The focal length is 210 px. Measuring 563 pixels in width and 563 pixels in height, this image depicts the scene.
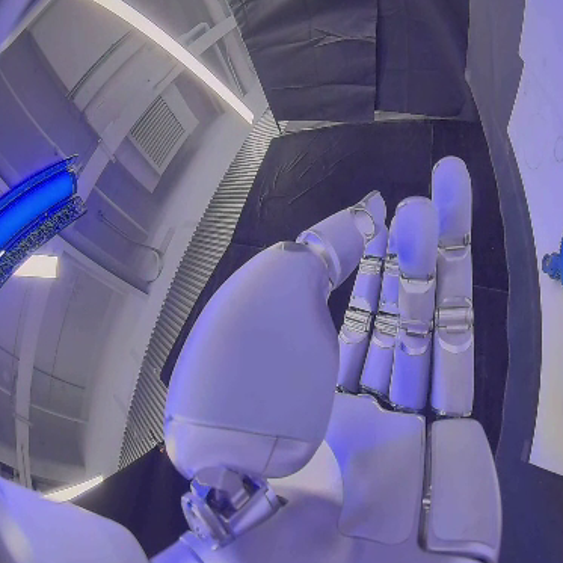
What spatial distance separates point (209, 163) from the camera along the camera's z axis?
2002 mm

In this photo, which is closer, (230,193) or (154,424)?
(154,424)

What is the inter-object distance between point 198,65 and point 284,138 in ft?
3.01

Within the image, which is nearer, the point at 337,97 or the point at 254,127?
the point at 337,97

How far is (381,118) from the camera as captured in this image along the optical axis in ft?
3.72

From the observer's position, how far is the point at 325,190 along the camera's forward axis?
1.18m

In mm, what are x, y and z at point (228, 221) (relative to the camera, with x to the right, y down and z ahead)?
(-436, -387, 1634)

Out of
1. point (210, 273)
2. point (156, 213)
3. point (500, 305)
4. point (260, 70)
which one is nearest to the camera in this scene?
point (500, 305)

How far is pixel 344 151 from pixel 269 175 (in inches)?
23.90

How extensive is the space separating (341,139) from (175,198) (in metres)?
1.65

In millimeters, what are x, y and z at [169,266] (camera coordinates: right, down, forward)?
(-1069, -107, 1833)

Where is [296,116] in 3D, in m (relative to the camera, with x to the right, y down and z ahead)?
(0.076, -0.918, 1.258)

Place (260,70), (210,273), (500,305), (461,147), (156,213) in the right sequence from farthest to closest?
1. (156,213)
2. (210,273)
3. (260,70)
4. (461,147)
5. (500,305)

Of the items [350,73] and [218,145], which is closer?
[350,73]

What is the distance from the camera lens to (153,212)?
1.89 m

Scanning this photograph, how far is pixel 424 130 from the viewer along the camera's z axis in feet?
3.09

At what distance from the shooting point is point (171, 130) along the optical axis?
1.80 meters

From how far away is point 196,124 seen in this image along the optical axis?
2.01 m

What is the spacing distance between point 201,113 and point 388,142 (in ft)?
6.67

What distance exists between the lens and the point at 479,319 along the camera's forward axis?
1.905 feet

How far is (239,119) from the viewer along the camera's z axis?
2101mm

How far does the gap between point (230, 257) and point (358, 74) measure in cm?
124.2

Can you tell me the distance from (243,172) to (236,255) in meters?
0.74
